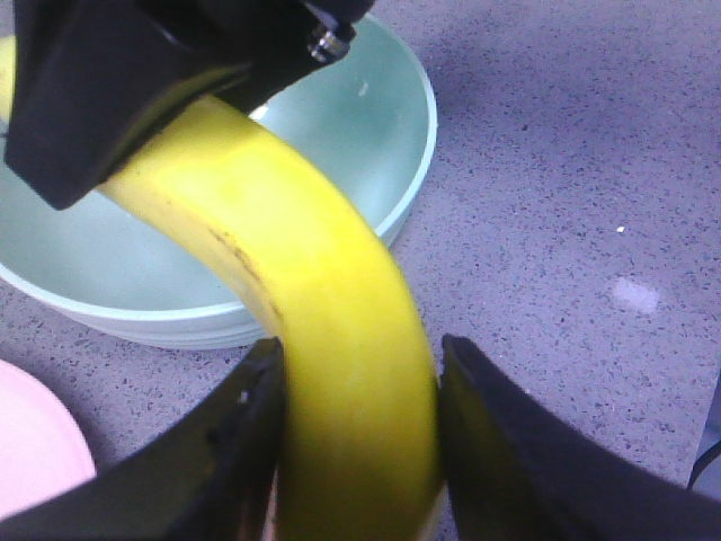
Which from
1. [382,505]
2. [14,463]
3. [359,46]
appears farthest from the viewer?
[359,46]

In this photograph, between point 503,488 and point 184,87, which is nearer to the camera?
point 503,488

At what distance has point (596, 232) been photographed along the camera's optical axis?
1.045 ft

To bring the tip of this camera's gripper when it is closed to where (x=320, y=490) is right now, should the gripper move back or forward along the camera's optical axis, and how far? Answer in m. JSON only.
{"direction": "back", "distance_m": 0.020}

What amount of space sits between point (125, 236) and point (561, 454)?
0.261 metres

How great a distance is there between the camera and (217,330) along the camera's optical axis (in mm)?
194

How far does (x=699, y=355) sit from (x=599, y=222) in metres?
0.086

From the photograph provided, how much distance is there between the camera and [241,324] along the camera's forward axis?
19.4cm

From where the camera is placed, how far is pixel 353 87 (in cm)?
30.8

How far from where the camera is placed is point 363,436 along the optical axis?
0.320 ft

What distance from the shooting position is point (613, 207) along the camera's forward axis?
0.328 metres

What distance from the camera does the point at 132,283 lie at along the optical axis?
10.50 inches

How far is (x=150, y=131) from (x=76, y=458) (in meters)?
0.178

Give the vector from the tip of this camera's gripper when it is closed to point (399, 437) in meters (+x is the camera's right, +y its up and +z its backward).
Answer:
(0.007, -0.001, 0.017)

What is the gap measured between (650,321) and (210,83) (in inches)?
10.38

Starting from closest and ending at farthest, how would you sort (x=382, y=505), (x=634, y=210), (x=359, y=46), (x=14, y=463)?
1. (x=382, y=505)
2. (x=14, y=463)
3. (x=359, y=46)
4. (x=634, y=210)

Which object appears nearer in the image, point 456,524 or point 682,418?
point 456,524

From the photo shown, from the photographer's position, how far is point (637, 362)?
275mm

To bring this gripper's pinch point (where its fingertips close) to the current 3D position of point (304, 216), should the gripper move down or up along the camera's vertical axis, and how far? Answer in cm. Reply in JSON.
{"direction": "up", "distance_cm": 3.9}

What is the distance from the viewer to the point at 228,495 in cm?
6.6

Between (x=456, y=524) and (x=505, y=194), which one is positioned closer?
(x=456, y=524)

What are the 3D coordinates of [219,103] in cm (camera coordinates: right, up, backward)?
(-3.1, 3.1, -12.1)

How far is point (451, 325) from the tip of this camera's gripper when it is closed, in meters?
0.175

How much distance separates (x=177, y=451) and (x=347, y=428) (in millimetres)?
34

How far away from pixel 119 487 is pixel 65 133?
2.96 inches

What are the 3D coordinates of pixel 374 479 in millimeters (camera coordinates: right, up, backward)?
(2, -40, -96)

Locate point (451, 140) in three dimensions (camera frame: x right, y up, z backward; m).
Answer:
(0.058, 0.069, -0.358)
